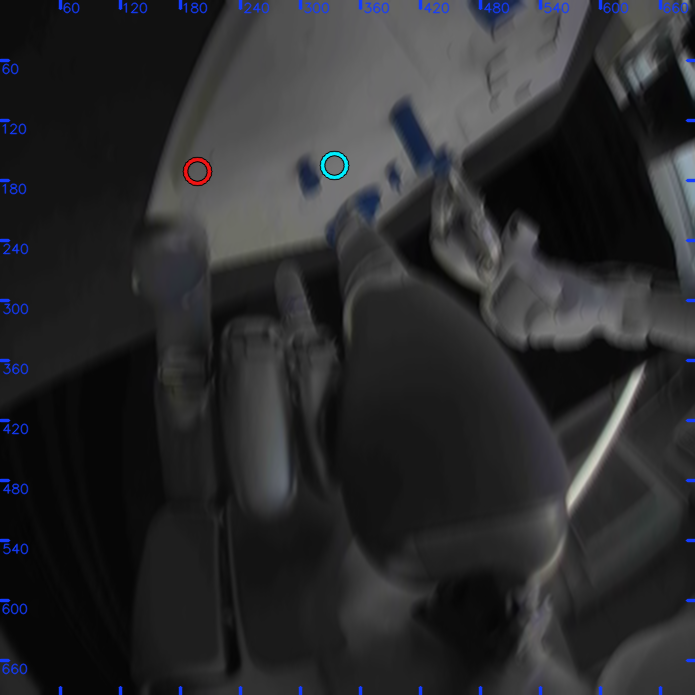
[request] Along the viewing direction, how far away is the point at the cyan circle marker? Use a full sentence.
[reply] Looking through the camera, the point at the cyan circle marker is about 17.5 cm away.
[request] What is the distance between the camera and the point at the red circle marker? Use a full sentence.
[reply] The camera is separated from the point at the red circle marker by 10.5 cm.
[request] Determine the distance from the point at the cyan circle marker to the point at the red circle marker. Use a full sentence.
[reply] The actual distance between the point at the cyan circle marker and the point at the red circle marker is close to 10.1 cm.
